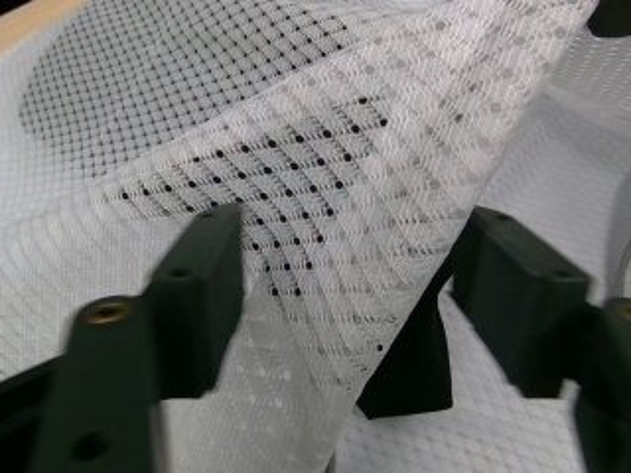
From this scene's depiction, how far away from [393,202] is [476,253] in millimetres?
21

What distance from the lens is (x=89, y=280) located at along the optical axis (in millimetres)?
135

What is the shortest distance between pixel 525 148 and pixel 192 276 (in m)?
0.226

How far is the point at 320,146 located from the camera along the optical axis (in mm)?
104

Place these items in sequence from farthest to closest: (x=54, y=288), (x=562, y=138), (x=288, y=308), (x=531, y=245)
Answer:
(x=562, y=138), (x=54, y=288), (x=288, y=308), (x=531, y=245)

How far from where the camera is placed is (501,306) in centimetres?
8.1

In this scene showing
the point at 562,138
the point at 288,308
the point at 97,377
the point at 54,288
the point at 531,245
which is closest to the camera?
the point at 97,377

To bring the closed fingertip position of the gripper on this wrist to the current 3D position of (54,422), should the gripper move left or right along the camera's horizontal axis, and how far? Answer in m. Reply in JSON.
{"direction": "left", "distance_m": 0.042}

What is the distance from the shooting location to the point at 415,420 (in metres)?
0.173

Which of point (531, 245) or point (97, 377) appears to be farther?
point (531, 245)

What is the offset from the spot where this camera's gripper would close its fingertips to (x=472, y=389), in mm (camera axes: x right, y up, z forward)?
(54, -62, 66)

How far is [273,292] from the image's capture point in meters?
0.106

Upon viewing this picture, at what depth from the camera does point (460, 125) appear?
0.297 feet

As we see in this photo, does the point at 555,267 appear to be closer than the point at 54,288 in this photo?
Yes

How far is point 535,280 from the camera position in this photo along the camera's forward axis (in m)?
0.071

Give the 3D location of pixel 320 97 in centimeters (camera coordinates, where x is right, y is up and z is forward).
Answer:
(0.1, 3.4, 10.5)

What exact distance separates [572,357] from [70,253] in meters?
0.136

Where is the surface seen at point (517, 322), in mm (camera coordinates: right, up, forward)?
(36, -15, 75)

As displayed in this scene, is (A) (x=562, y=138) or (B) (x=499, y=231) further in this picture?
(A) (x=562, y=138)

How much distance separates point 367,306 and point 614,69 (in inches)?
10.23

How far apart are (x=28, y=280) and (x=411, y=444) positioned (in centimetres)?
15.0

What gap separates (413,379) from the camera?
158 mm

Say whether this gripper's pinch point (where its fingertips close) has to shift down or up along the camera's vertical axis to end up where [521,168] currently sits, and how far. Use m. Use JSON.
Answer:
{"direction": "up", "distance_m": 0.040}

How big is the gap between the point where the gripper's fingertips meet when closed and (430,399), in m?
0.082

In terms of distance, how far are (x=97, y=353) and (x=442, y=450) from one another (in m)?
0.150

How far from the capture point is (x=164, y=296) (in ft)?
0.235

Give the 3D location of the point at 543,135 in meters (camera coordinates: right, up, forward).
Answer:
(0.133, 0.059, 0.246)
